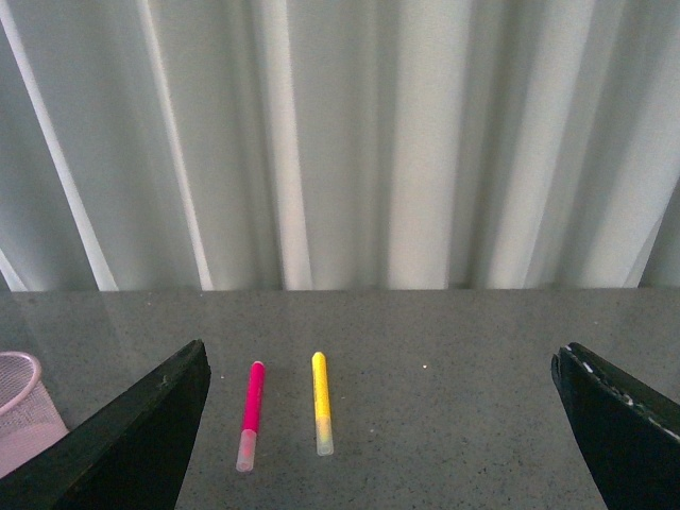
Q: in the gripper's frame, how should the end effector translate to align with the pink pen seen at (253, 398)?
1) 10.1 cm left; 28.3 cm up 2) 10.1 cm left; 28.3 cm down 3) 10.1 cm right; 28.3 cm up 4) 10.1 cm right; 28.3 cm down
2)
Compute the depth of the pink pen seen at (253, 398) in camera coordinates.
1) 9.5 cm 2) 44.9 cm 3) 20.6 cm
2)
